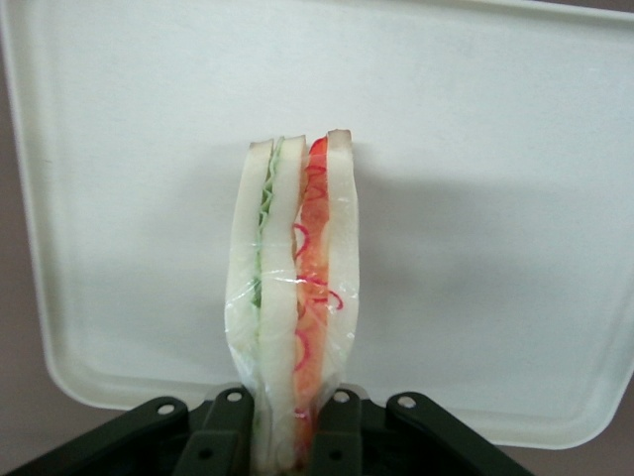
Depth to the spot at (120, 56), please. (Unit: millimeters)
199mm
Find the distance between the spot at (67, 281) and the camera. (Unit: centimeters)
24.0cm
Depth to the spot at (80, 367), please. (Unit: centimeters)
26.0cm
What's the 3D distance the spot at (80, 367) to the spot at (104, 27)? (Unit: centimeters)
21.2cm
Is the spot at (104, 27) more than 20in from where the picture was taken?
No
